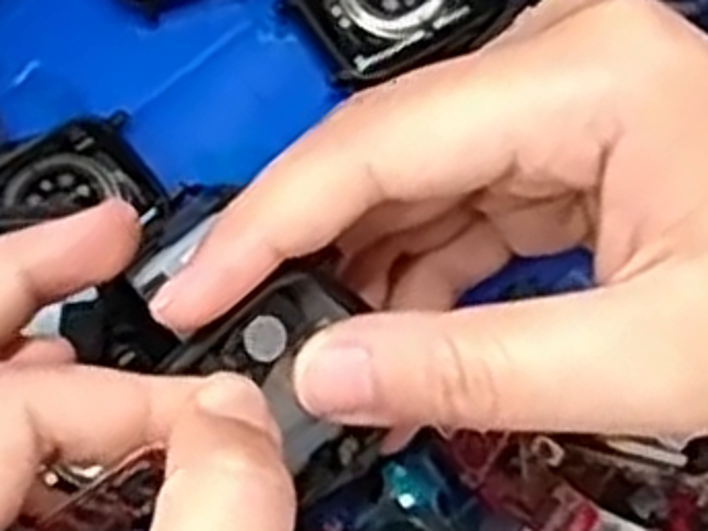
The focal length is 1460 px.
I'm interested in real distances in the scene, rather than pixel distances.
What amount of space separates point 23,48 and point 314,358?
131mm

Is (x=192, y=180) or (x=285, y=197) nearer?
(x=285, y=197)

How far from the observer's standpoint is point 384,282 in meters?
0.262

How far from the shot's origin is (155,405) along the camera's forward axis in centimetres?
22.1

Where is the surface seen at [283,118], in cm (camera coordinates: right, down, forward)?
(-1.6, -3.2, 32.2)

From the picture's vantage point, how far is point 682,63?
8.65 inches

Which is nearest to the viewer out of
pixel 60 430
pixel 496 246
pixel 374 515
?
pixel 60 430

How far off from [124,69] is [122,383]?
0.405 ft

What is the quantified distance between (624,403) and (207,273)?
66 mm

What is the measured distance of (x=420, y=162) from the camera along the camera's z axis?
220 millimetres

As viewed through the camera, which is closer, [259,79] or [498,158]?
[498,158]

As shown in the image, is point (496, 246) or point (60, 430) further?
point (496, 246)

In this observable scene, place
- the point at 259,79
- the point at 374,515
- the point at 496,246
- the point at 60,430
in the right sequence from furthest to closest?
the point at 259,79, the point at 374,515, the point at 496,246, the point at 60,430

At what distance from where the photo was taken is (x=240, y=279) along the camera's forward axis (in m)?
0.226

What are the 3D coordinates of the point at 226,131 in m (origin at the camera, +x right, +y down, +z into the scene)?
(-0.028, -0.030, 0.320)

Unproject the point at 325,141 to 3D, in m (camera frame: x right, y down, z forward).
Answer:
(-0.004, -0.019, 0.222)

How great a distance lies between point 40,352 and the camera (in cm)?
24.6

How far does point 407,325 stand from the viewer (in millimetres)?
230

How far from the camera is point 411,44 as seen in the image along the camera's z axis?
321 millimetres

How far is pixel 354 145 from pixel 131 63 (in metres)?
0.120

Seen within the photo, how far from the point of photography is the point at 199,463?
0.204 meters
